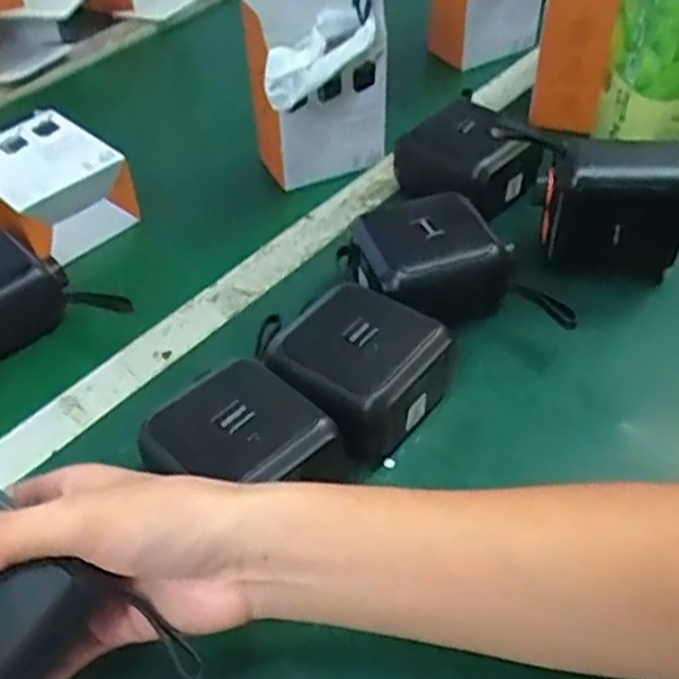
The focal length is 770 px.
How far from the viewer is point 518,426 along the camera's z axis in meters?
0.494

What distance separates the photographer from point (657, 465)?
0.469 meters

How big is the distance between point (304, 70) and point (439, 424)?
0.295m

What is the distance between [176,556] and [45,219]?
392mm

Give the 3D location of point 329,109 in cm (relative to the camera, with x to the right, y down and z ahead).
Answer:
(-0.9, -19.0, 64.9)

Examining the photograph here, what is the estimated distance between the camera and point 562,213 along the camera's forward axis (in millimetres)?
544

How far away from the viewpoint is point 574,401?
1.627ft

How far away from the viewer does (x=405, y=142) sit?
0.633 metres

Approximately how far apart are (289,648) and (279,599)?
0.064 m

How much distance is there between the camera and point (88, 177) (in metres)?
0.617

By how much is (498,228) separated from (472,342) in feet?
0.529

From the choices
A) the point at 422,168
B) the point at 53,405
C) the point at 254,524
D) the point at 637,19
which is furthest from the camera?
the point at 422,168

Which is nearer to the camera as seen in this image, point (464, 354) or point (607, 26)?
point (464, 354)

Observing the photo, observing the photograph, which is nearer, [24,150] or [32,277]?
[32,277]

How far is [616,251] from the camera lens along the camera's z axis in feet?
1.799

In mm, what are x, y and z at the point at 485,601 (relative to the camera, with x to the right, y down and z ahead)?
(63, 113, 332)

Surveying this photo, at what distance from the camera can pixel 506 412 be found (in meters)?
0.500

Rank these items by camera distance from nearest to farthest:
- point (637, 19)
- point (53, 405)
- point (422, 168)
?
point (53, 405), point (637, 19), point (422, 168)

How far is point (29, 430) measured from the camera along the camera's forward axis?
0.492 m

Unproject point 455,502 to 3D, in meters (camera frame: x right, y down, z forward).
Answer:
(0.051, 0.073, 0.343)

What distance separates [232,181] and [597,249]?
0.347m

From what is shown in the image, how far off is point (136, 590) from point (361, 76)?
46.2 centimetres

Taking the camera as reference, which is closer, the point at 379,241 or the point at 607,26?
the point at 379,241
